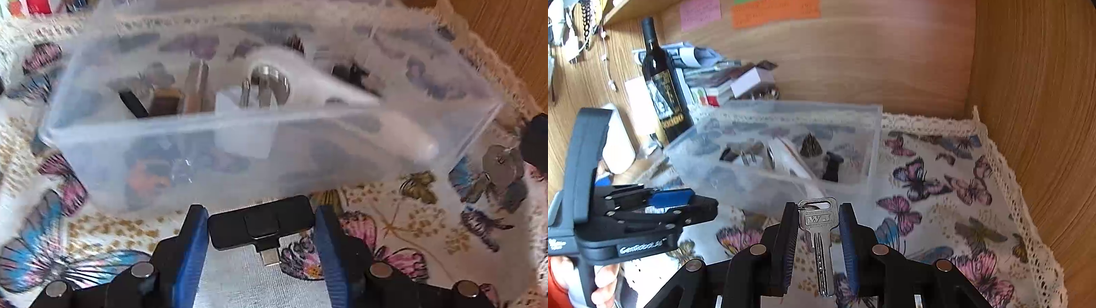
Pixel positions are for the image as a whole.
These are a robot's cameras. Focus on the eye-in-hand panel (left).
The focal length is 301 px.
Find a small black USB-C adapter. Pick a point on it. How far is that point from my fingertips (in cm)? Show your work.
Where the fingertips would meet: at (262, 216), depth ≈ 13.1 cm
Small black USB-C adapter: at (258, 225), depth ≈ 11.4 cm
Ahead = object depth - fingertip depth = 11.4 - 13.1 = -1.7 cm
Right of the fingertips ≈ -0.1 cm
Down from the fingertips ≈ 0.0 cm
Distance = √(ahead² + right² + down²) = √((-1.7)² + (-0.1)² + 0.0²) = 1.7 cm
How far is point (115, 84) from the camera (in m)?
0.221
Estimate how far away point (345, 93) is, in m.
0.198
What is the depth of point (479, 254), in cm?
15.6
